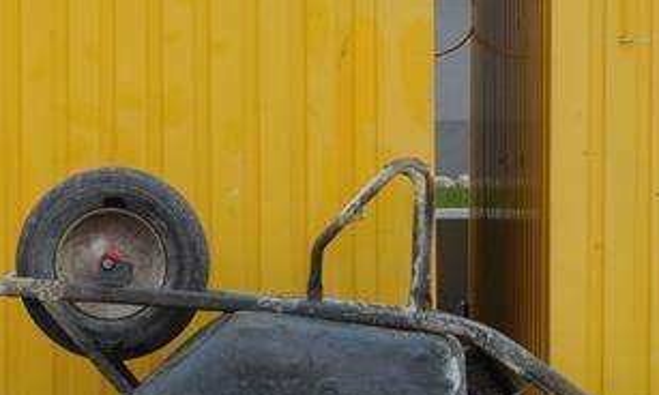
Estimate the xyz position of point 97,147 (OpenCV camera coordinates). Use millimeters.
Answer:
(-766, -166, 7272)

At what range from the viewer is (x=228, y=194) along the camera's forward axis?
287 inches

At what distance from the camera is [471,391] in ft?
27.3

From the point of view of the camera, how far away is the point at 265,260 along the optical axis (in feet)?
24.0

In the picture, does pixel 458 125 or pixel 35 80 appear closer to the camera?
pixel 35 80

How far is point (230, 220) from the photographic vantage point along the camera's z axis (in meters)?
7.29

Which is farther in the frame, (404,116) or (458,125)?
(458,125)

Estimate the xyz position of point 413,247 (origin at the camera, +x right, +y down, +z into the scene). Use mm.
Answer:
(265, 160, 6995)

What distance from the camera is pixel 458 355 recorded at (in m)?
6.61

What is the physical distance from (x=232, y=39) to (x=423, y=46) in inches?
24.8

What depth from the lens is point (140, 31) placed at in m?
7.27

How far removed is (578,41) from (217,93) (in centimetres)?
121

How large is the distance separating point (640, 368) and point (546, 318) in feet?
1.17

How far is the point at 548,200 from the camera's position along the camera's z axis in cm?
740

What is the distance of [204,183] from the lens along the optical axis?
729cm

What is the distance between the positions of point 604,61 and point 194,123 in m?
1.38

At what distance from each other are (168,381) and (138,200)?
581mm

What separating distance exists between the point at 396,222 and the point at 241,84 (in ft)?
2.24

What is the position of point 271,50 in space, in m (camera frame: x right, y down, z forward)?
(-0.19, -0.49, 7.28)

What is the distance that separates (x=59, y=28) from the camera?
7.26 meters
